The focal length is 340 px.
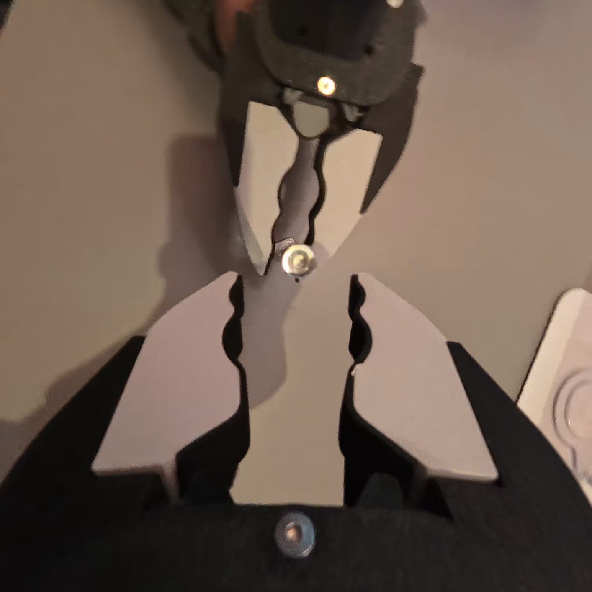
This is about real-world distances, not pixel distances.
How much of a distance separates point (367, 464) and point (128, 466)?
0.154 feet

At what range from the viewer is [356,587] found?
4.3 cm

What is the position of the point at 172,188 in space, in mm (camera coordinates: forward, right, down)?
(258, -94, -81)

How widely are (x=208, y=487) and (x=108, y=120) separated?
27.4cm

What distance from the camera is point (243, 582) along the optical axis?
4.4 centimetres

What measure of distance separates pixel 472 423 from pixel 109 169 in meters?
0.274

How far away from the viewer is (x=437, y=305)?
1.052 feet

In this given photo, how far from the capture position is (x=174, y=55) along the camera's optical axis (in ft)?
0.836

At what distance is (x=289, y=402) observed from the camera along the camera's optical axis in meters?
0.289

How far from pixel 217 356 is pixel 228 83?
0.135 meters

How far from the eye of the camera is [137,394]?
0.075 m

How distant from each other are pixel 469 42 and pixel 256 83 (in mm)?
275

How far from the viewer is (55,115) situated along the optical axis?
0.237 meters

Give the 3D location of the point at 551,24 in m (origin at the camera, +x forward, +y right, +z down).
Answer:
(0.339, 0.253, -0.270)

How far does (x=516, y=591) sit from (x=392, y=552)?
16 millimetres

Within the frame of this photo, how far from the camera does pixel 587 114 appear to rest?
13.98 inches

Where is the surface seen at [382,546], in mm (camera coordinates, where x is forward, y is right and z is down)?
(47, 12, 36)

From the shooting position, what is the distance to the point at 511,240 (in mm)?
339
